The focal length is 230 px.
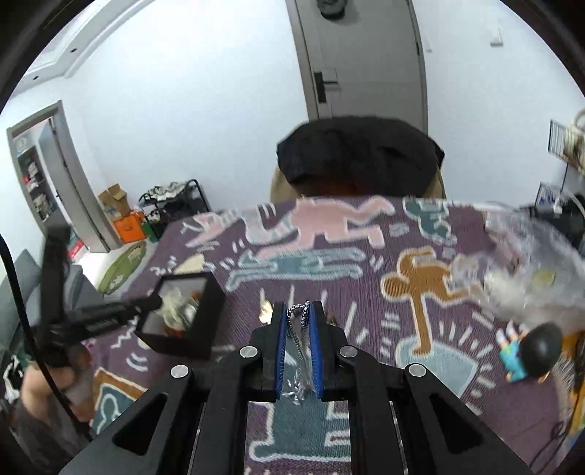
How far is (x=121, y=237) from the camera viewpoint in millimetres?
2101

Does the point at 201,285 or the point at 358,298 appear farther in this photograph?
the point at 201,285

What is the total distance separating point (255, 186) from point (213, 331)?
164.8 centimetres

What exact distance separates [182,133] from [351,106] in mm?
1320

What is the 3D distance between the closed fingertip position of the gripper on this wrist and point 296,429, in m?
0.16

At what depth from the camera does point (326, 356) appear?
0.240 ft

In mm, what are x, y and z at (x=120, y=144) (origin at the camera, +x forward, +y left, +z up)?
(1514, 1720, 1049)

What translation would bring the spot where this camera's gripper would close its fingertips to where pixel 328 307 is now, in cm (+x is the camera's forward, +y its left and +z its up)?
(17.2, -4.3, -4.0)

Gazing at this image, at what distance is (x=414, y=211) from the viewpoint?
1.317 feet

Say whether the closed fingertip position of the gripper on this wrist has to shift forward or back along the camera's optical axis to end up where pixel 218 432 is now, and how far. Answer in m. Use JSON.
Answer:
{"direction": "back", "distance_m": 0.091}

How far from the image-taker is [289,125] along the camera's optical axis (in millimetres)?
1437

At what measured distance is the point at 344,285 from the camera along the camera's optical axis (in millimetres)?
324

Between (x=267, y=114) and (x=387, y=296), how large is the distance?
1548 mm

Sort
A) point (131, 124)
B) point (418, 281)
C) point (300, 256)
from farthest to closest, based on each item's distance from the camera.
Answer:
point (131, 124) > point (300, 256) > point (418, 281)

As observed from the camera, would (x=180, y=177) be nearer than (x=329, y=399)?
No

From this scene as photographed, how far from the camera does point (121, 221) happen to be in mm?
1968

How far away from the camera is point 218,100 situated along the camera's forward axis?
1316mm

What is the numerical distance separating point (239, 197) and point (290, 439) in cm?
188.1

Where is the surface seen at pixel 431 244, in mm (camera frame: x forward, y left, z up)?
(351, -241, 13)

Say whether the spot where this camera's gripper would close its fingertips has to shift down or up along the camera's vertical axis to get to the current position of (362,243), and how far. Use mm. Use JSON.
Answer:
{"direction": "up", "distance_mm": 50}

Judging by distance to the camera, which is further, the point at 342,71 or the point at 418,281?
the point at 342,71

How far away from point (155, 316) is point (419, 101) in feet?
6.01

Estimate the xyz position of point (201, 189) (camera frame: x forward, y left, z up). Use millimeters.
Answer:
(1824, 839, 555)

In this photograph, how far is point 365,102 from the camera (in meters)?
1.25

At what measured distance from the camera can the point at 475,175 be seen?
0.85 metres

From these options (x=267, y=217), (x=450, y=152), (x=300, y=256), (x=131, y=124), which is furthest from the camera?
(x=131, y=124)

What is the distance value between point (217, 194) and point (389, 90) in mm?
1624
